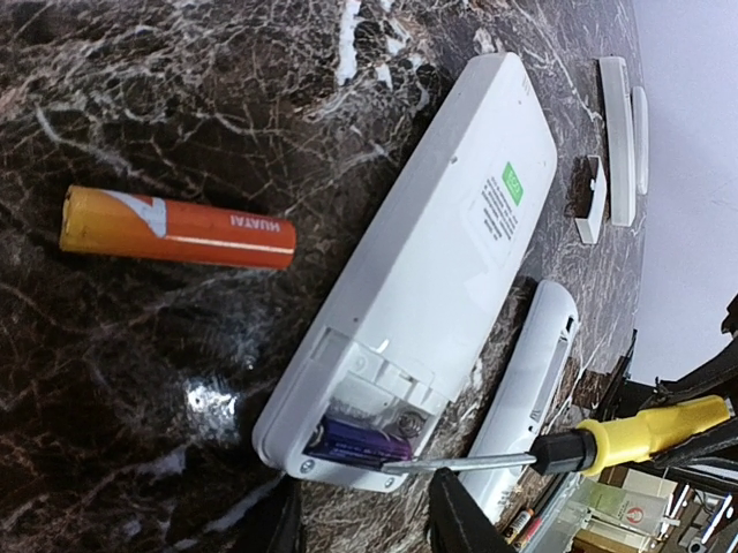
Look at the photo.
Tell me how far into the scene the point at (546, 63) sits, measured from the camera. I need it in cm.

17.3 cm or so.

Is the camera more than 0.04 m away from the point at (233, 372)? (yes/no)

yes

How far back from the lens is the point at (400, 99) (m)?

0.103 m from the camera.

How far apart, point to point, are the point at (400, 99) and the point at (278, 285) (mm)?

Close to 62 mm.

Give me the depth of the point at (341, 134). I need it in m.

Somewhere near 0.091 m.

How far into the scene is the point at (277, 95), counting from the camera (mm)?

Close to 77 mm.

